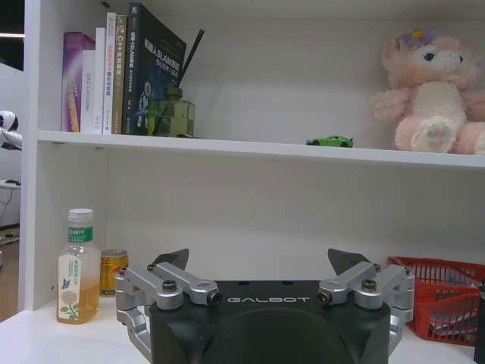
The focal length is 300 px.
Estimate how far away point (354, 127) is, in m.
0.710
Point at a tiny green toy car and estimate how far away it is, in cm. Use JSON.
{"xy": [336, 140], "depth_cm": 52.5}
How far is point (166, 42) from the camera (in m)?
0.662
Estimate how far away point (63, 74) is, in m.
0.594
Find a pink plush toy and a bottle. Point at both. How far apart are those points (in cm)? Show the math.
Pink plush toy: pixel (432, 71), depth ≈ 57.6 cm
Bottle: pixel (79, 259), depth ≈ 52.1 cm
Difference in the image plane ≈ 74.4 cm
Depth difference = 57.6 - 52.1 = 5.5 cm
Straight-line distance = √(difference in the image plane² + depth difference²) = √(74.4² + 5.5²) = 74.6 cm
